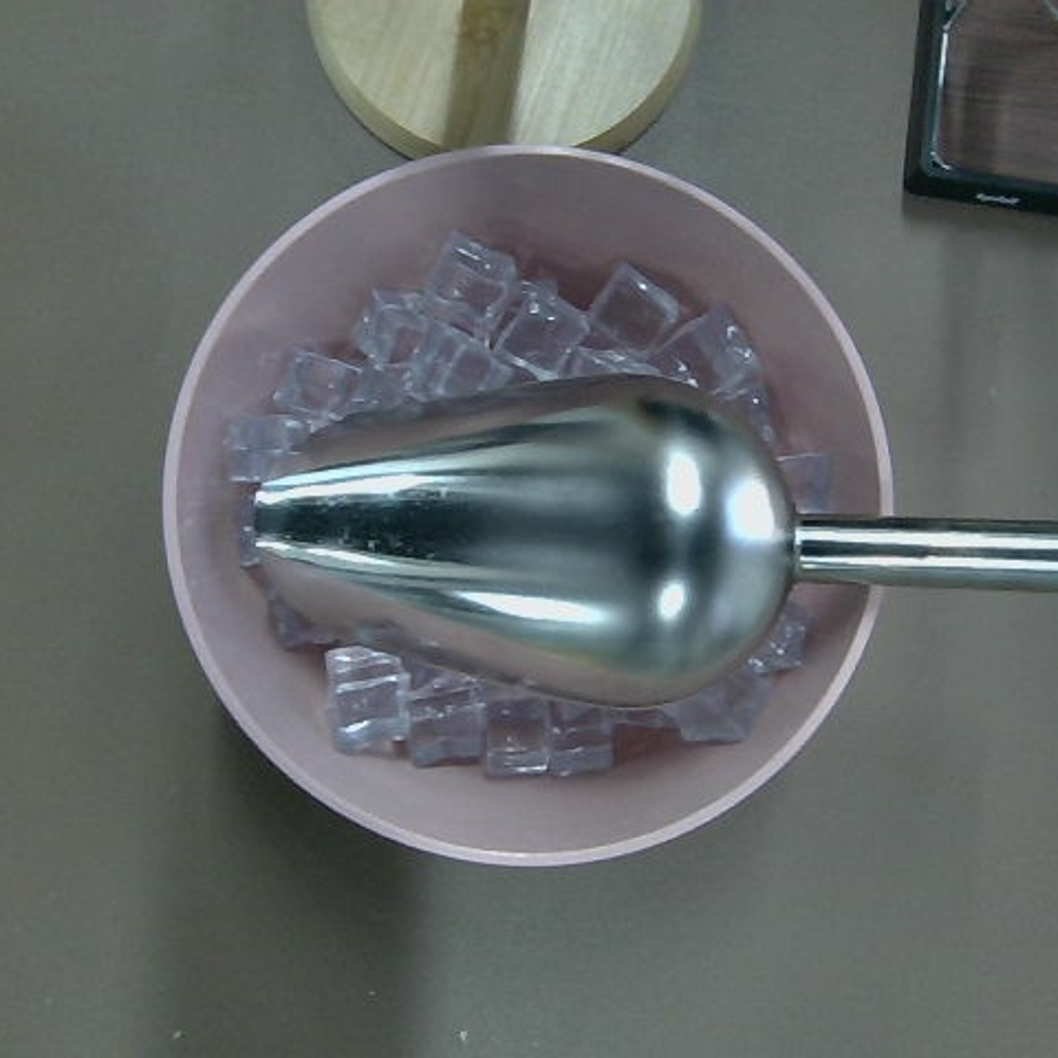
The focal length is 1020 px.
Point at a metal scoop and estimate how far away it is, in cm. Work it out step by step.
Pixel: (585, 538)
Edges: (677, 697), (748, 431)
Apparent span = √((748 − 677)² + (697 − 431)²) = 275 px
Physical span ≈ 7.5 cm
Distance = focal length × physical span ÷ apparent span = 1020 × 7.5 ÷ 275 = 27.8 cm
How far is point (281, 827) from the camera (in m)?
0.363
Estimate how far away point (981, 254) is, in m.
0.397
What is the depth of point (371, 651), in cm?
30.4
